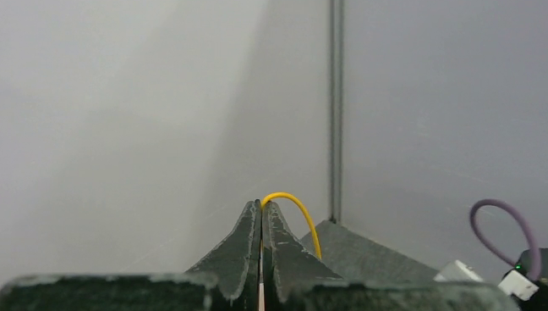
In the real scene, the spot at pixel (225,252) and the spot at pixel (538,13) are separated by 0.720 m, point to point.
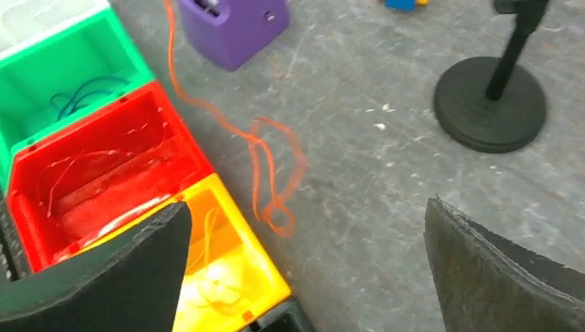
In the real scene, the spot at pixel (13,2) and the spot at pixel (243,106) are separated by 0.297 m, point to point.
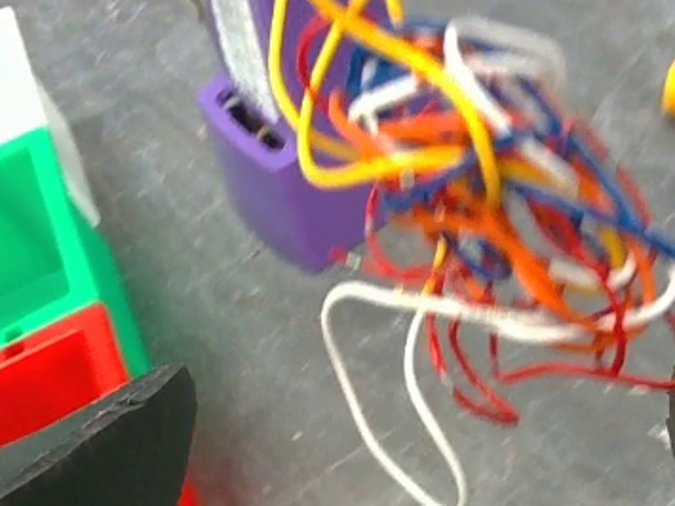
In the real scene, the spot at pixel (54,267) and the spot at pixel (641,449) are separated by 0.309 m, point to point.
